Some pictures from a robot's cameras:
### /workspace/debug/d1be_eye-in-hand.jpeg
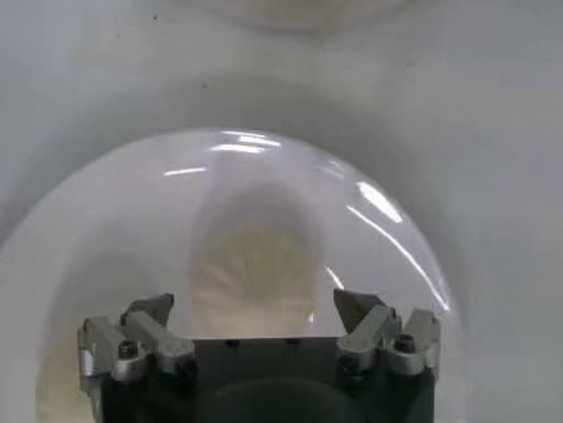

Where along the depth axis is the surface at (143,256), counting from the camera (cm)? 27.6 centimeters
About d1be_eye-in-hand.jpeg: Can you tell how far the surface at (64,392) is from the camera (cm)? 26.0 centimeters
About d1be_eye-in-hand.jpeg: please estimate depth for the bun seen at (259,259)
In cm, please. 28.9 centimeters
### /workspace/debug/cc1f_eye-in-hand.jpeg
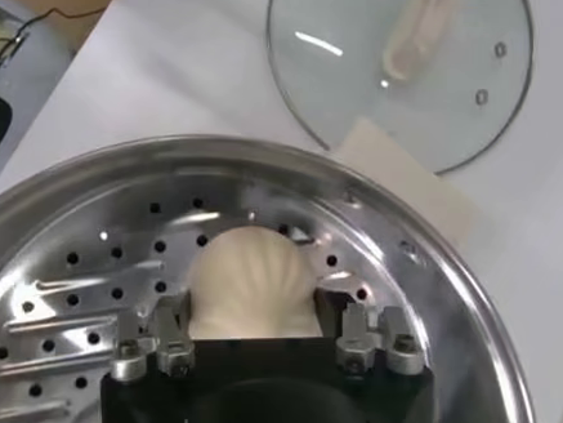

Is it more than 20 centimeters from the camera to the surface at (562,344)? Yes
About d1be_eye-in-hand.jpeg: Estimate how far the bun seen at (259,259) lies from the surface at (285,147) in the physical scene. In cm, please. 7.7 centimeters
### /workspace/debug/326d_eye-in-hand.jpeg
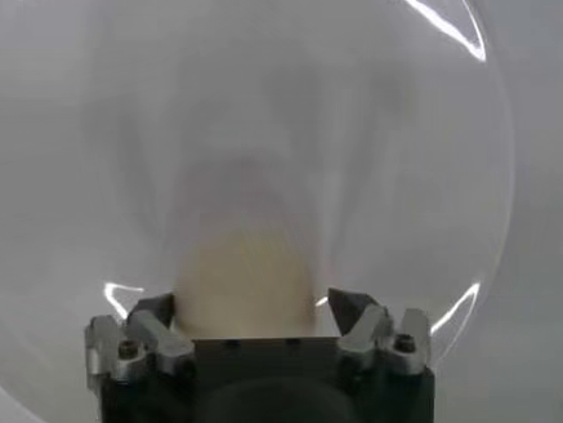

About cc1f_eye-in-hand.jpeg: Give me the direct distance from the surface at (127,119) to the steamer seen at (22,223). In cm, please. 18.1 centimeters
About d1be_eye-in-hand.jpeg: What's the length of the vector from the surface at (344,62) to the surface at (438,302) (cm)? 18.0 centimeters
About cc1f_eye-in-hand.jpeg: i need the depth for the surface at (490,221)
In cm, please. 45.5 centimeters
